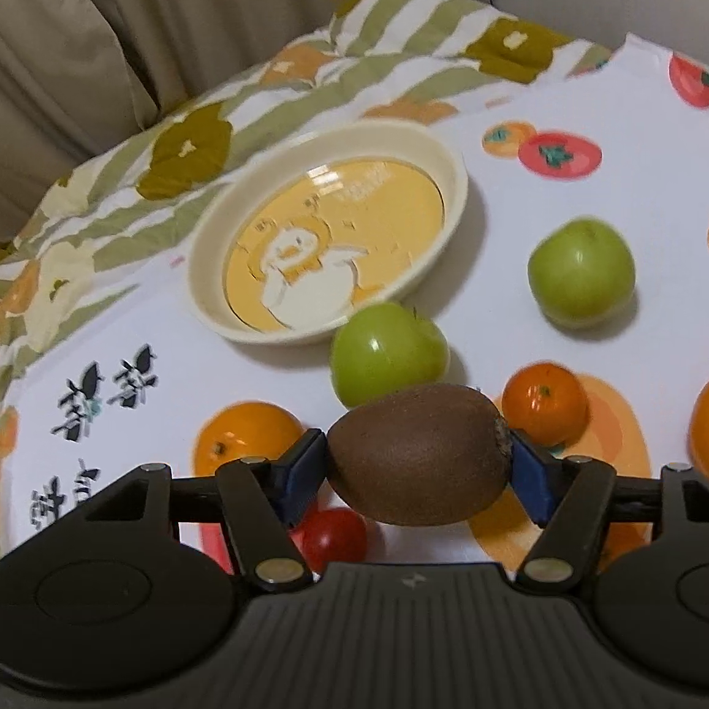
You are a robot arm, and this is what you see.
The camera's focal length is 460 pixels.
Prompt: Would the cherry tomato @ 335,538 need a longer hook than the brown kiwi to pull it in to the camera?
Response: yes

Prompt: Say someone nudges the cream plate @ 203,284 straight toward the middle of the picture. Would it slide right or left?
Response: right

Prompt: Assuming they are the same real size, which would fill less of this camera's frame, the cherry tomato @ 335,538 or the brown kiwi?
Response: the cherry tomato

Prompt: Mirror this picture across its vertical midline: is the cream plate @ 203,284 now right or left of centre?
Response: right

